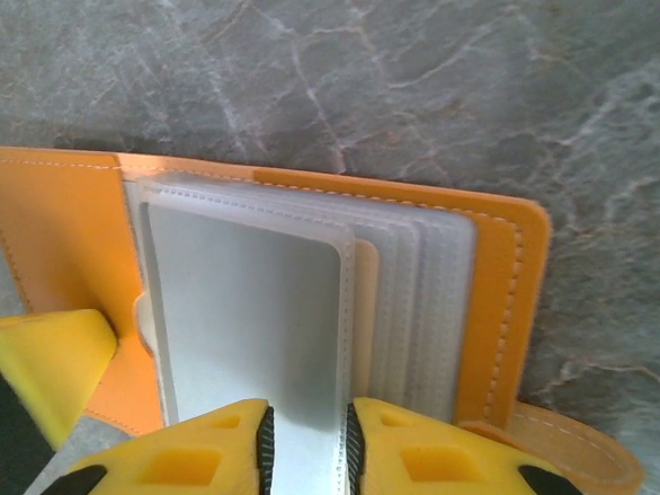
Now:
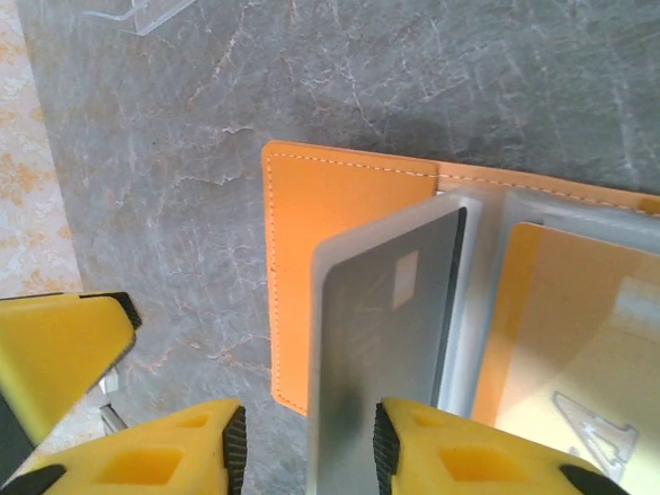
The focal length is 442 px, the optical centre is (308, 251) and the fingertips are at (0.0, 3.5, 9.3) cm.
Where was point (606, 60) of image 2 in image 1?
[201, 55]
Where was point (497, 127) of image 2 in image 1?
[149, 123]
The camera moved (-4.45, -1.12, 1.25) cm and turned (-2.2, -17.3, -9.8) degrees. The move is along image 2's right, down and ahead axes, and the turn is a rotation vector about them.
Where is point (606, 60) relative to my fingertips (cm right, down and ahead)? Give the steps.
Match in image 1: (201, 55)
Lens distortion: small
With the camera's turn undone = (201, 55) rotated by (2.2, 17.3, 9.8) degrees = (371, 33)
Disparity in x = 371 - 606 = -235 px
Pixels from centre = 371 - 308 = 63 px
Depth = (focal length * move right - pixels from centre * move ahead) / disparity = (442 * (-4.45) - 63 * 1.25) / (-235) = (-1966.9 - 78.75) / (-235) = -2045.65 / (-235) = 8.7 cm
Right of the camera = (x - centre x) * depth / focal length = (606 - 308) * 8.7 / 442 = 5.9 cm
Down from the camera = (y - centre y) * depth / focal length = (60 - 251) * 8.7 / 442 = -3.8 cm
Offset = (right, down, depth) - fingertips = (5.9, -3.8, 8.7) - (0.0, 3.5, 9.3) = (5.9, -7.3, -0.6) cm
Is that point where the fingertips would close? no
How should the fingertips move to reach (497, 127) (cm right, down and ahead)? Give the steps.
Match in image 1: (149, 123)
Lens distortion: small
With the camera's turn undone = (149, 123) rotated by (2.2, 17.3, 9.8) degrees = (311, 98)
Disparity in x = 311 - 497 = -186 px
Pixels from centre = 311 - 308 = 3 px
Depth = (focal length * move right - pixels from centre * move ahead) / disparity = (442 * (-4.45) - 3 * 1.25) / (-186) = (-1966.9 - 3.75) / (-186) = -1970.65 / (-186) = 10.6 cm
Right of the camera = (x - centre x) * depth / focal length = (497 - 308) * 10.6 / 442 = 4.5 cm
Down from the camera = (y - centre y) * depth / focal length = (127 - 251) * 10.6 / 442 = -3.0 cm
Offset = (right, down, depth) - fingertips = (4.5, -3.0, 10.6) - (0.0, 3.5, 9.3) = (4.5, -6.5, 1.3) cm
Is that point where the fingertips would close? no
